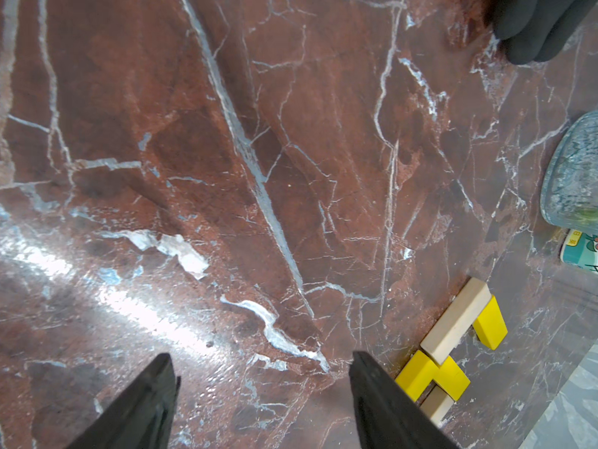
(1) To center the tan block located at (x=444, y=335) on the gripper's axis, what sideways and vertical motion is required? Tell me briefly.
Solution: Move the gripper 185 millimetres right and 123 millimetres down.
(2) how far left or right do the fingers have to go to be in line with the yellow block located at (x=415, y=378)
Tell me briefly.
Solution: 155 millimetres right or so.
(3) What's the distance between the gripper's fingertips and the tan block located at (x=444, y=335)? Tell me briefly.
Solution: Close to 251 millimetres.
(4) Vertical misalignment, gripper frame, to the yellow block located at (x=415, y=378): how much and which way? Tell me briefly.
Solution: Looks like 158 millimetres down.
